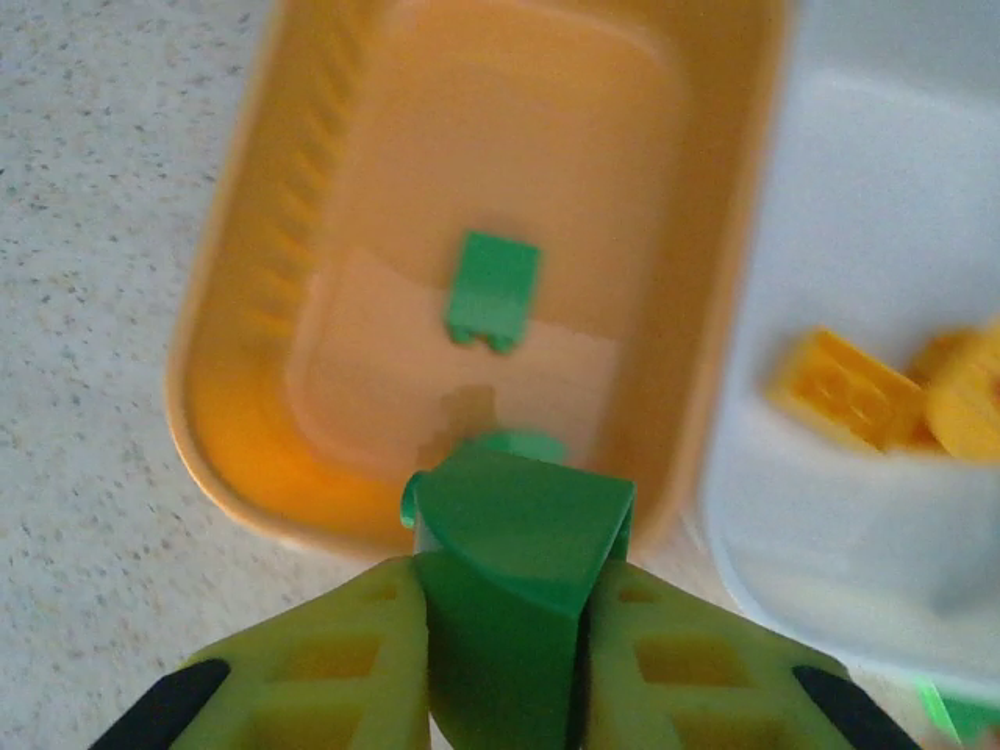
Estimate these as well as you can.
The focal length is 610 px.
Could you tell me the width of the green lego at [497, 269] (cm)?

3.1 cm

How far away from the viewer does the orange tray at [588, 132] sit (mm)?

257 mm

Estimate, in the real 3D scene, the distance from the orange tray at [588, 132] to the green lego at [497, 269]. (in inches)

3.0 in

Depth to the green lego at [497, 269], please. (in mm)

238 mm

